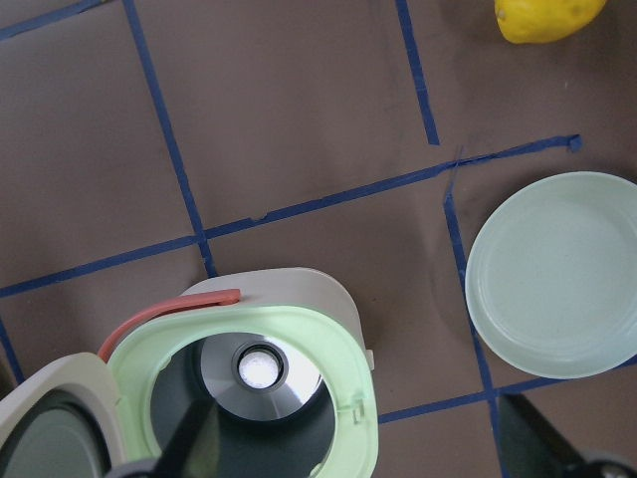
Give an estimate of the distance between the spot at pixel [448, 203] and the spot at pixel [452, 451]. [millimetres] Tell me briefly. Best guess: 268 millimeters.
Give me the depth of the spot at pixel [9, 30]. [millimetres] Tell me briefly. Roughly 435 millimeters.
How far does the camera sit from the spot at pixel [72, 76]? [millimetres] Answer in a sentence. The camera is 438 millimeters from the spot at pixel [72, 76].
I want to know how far the spot at pixel [144, 22] is from the camera. [millimetres] Answer in a sentence. It's about 428 millimeters away.
How far into the scene is the spot at pixel [201, 324], counting from the camera? [millimetres] Answer in a sentence. That's 303 millimeters.
what is distance between the spot at pixel [434, 381] and the spot at pixel [144, 22]
[millimetres] Answer in a sentence. It's about 454 millimeters.
Can you estimate how far the spot at pixel [72, 76] is from the spot at pixel [201, 324]? [millimetres] Answer in a sentence. That's roughly 297 millimeters.
Is the spot at pixel [434, 381] less than 730 millimeters out from the lens? yes
